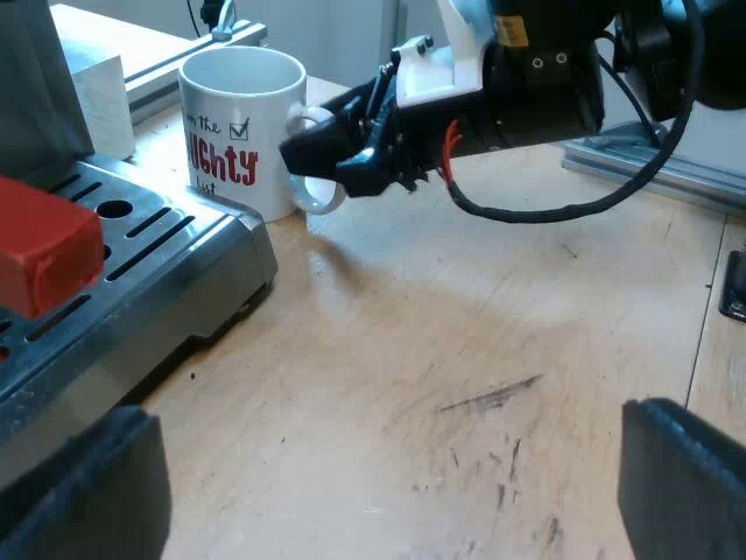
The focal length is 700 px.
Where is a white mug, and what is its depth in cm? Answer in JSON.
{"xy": [260, 104], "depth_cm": 43.5}
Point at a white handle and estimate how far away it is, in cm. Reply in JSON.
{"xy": [301, 113], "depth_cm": 45.2}
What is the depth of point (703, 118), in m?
0.570
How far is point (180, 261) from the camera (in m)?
0.356
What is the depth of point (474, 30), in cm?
35.4
